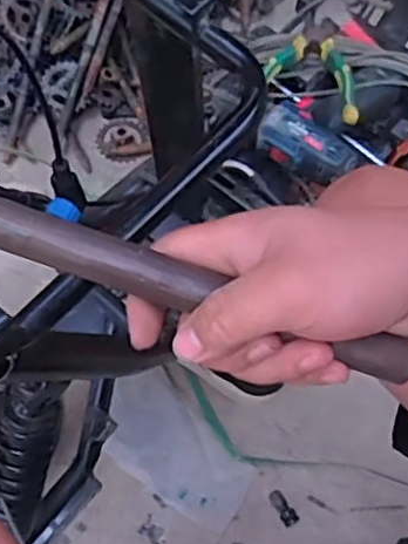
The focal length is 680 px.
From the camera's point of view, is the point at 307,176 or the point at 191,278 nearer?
the point at 191,278

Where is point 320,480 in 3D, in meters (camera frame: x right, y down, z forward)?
(0.168, 0.301, 0.958)

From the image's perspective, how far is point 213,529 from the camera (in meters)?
0.914

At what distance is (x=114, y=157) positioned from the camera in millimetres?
1198

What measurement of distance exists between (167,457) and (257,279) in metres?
0.708

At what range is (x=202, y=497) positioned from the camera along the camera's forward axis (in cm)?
93.0

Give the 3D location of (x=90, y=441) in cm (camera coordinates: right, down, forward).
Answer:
(-11.9, 17.8, 69.7)

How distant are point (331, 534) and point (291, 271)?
2.507 feet

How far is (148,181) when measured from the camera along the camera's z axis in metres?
0.830

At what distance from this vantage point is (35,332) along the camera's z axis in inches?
14.47

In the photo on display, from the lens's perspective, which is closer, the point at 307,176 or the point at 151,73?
the point at 151,73

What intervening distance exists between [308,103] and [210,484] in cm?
51.7

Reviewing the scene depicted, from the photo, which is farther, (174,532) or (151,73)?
(174,532)

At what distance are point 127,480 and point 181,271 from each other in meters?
0.699

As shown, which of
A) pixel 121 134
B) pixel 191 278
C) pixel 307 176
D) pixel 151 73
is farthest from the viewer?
pixel 121 134

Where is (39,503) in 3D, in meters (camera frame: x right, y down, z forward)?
(-0.170, 0.238, 0.673)

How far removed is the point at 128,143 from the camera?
1197 millimetres

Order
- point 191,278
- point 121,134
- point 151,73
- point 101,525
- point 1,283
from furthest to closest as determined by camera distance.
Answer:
point 121,134
point 1,283
point 101,525
point 151,73
point 191,278

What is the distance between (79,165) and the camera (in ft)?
3.895

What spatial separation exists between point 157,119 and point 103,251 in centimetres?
37.5

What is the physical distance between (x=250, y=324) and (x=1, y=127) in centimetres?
101.2

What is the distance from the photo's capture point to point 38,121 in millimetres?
1206

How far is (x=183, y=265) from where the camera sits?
0.997ft
